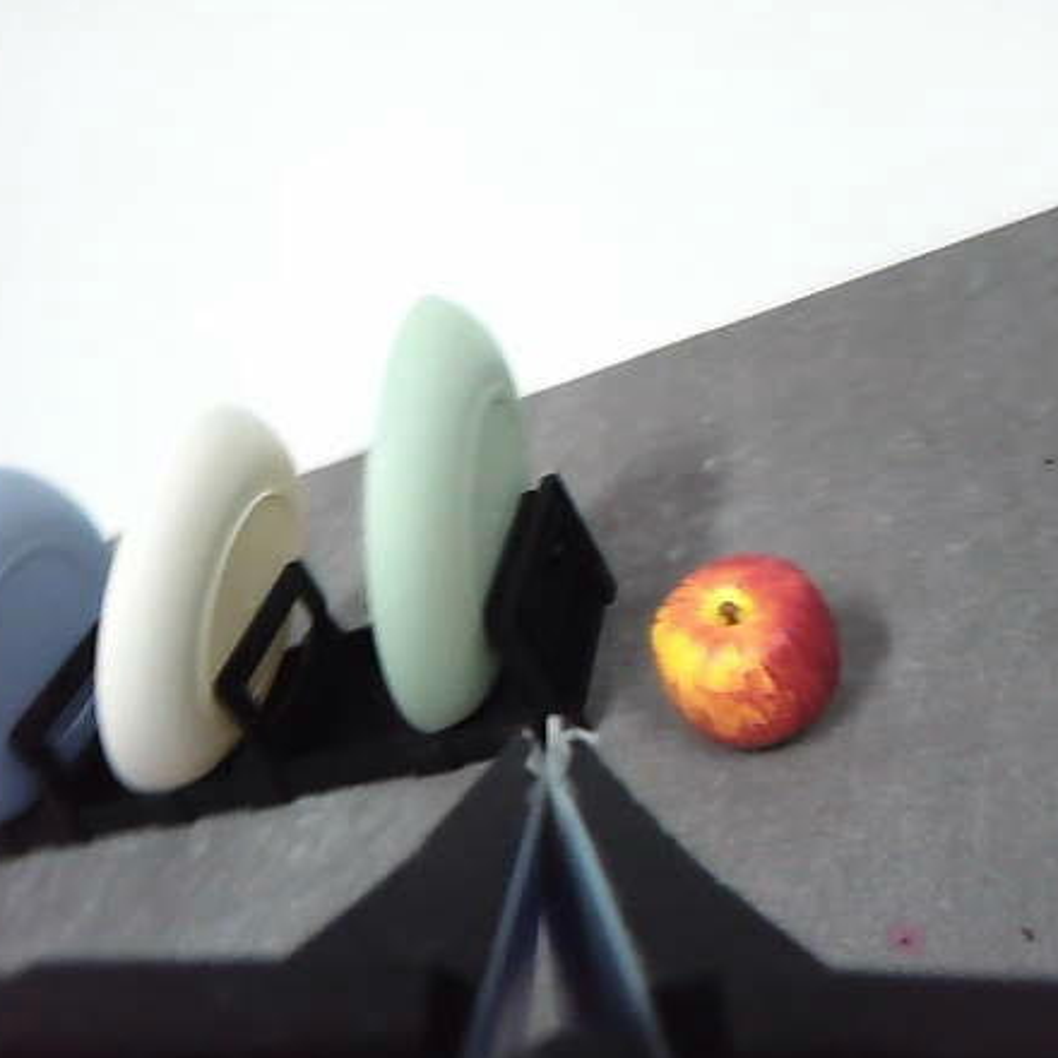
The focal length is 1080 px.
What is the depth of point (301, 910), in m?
0.478
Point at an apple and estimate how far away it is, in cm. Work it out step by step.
Pixel: (746, 645)
Edges: (712, 561), (783, 739)
Size in pixels = √((783 - 712)² + (739 - 561)²) = 192 px
Physical size ≈ 7.5 cm
Distance from the camera = focal length · physical size / size in pixels = 1080 · 7.5 / 192 = 42.2 cm
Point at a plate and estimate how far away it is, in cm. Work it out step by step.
Pixel: (448, 472)
Edges: (408, 720), (473, 319)
Size in pixels = √((473 - 408)² + (720 - 319)²) = 406 px
Physical size ≈ 17.1 cm
Distance from the camera = focal length · physical size / size in pixels = 1080 · 17.1 / 406 = 45.5 cm
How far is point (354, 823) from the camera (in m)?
0.512
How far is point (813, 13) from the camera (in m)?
0.652
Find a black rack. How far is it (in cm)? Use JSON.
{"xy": [325, 729], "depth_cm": 57.1}
